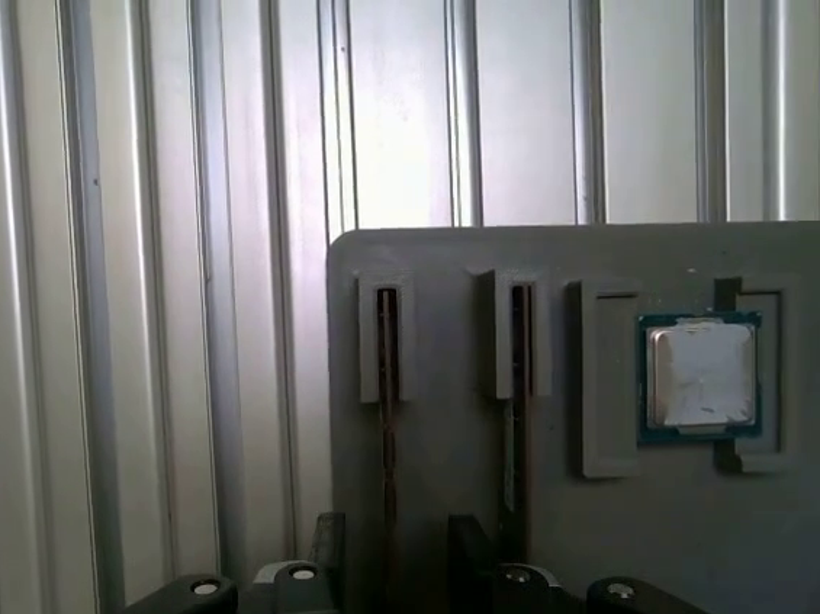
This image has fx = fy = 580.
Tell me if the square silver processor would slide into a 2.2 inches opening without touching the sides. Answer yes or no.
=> yes
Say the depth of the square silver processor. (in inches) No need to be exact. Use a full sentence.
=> The z-distance from the camera to the square silver processor is 6 inches.
